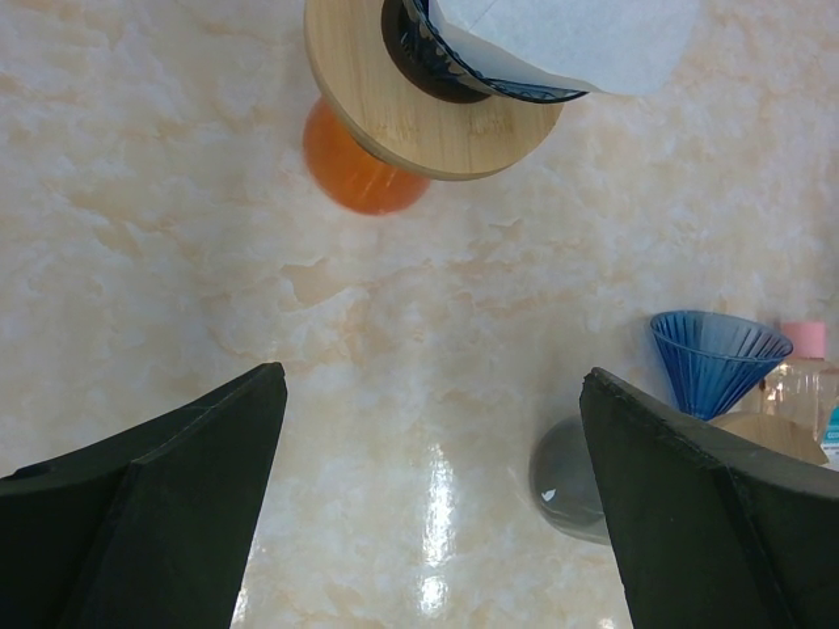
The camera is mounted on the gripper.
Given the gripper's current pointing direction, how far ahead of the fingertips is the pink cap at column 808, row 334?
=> 18.5 centimeters.
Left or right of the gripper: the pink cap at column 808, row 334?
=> Right.
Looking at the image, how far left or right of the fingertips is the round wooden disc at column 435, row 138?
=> Right by 0.2 centimeters.
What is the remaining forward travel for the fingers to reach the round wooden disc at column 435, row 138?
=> 11.0 centimeters.
